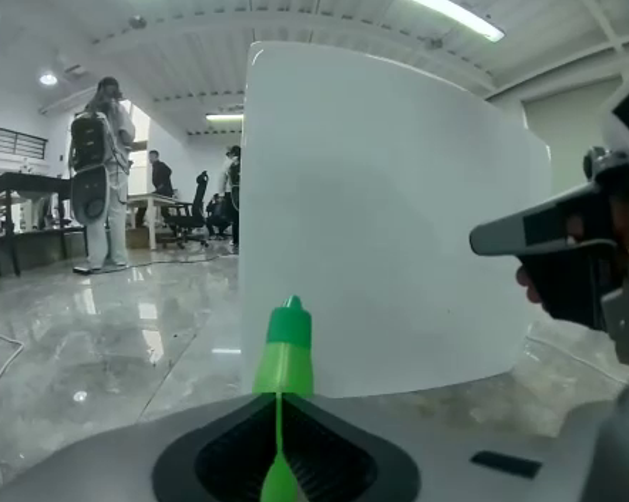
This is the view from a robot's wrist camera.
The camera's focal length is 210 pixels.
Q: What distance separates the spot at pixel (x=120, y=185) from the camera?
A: Maybe 1256 millimetres.
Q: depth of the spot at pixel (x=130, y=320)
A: Roughly 506 millimetres from the viewpoint.
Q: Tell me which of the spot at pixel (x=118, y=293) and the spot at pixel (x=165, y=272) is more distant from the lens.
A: That's the spot at pixel (x=165, y=272).
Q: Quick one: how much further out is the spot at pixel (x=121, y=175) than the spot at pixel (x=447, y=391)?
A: Something like 917 millimetres.
